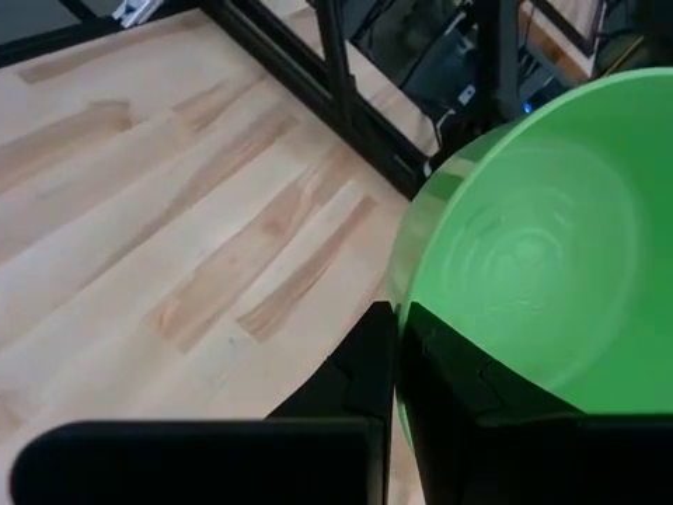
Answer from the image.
Q: Is the point at (115, 202) less than 21 centimeters out from the lens? (yes/no)
A: No
Q: From this vantage point, how far off is the point at (14, 227)? A rough figure will do.
A: Roughly 34 centimeters from the viewpoint.
Q: how far past the point at (574, 140) is the point at (433, 83), depth-wise
A rough figure will do.
A: 195 centimeters behind.
